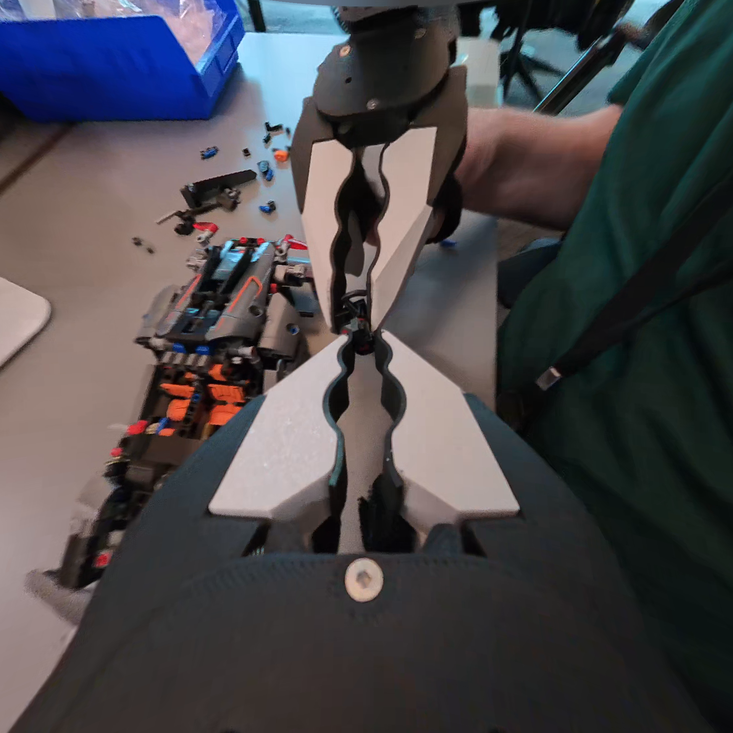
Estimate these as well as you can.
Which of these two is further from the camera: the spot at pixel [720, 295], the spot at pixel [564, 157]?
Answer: the spot at pixel [564, 157]
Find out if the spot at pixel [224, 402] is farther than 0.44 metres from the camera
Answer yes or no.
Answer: no
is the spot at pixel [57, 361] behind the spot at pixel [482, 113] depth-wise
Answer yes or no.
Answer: yes
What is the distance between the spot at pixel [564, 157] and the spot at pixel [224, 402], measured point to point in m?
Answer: 0.332 metres
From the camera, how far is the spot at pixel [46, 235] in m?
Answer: 0.335 metres
